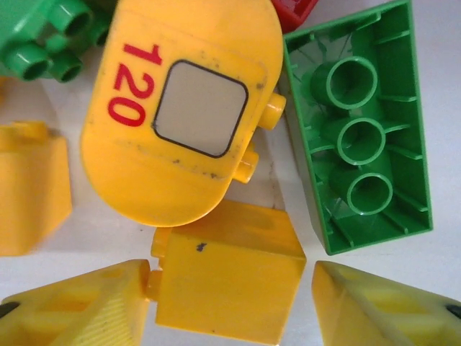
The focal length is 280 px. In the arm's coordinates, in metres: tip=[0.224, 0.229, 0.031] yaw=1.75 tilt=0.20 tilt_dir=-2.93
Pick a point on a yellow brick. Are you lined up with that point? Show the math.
Yellow brick: at (230, 282)
Where the gripper would land: (233, 274)
Offset right in the picture ≈ -0.001 m
Offset up in the picture ≈ 0.007 m (as if seen from straight overhead; perspective puts the point's pixel below the landing spot)
Picture right, in the arm's axes = (cos(yaw), sin(yaw)) = (cos(1.75), sin(1.75)) = (-0.178, 0.984)
Picture up, in the arm's axes = (-sin(yaw), cos(yaw)) = (-0.984, -0.178)
Move = offset right × picture right + offset up × picture up = -0.001 × (-0.178, 0.984) + 0.007 × (-0.984, -0.178) = (-0.007, -0.002) m
Target = tip + move = (0.224, 0.229) + (-0.007, -0.002) = (0.217, 0.227) m
Length of the move = √((-0.007)² + (-0.002)²) = 0.007 m
Lined up (within 0.02 m)? 0.007 < 0.02, so yes
